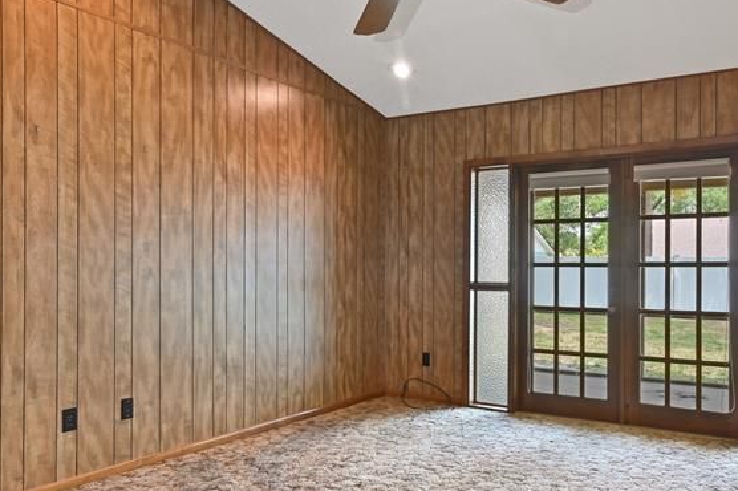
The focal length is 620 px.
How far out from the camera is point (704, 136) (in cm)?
404

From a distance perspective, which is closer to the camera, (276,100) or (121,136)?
(121,136)

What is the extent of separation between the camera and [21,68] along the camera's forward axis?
3.28m

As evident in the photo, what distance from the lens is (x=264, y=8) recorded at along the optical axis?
4275 mm

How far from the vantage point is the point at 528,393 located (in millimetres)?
4848

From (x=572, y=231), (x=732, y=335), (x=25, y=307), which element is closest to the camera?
(x=25, y=307)

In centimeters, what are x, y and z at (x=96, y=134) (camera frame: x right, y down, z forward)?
(-146, -59, 358)

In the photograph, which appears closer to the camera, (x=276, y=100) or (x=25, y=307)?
(x=25, y=307)

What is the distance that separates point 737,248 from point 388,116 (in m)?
3.04

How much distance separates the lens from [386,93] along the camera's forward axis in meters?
5.19

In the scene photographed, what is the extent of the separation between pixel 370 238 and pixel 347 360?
108 cm

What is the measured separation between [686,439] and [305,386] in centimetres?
275

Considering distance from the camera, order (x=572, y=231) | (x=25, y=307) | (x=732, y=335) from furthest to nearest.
(x=572, y=231)
(x=732, y=335)
(x=25, y=307)

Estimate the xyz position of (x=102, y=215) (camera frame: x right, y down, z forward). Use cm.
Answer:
(-144, -15, 358)

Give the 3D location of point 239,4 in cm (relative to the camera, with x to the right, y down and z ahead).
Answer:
(-83, -158, 429)

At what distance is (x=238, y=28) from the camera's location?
14.2ft

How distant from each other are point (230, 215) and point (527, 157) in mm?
2304

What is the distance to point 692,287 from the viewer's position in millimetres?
4122

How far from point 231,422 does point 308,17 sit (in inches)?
108

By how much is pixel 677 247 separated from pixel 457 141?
6.47 ft

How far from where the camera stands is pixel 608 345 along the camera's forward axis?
4450 mm

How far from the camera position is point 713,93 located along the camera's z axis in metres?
4.02

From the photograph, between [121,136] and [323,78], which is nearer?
[121,136]
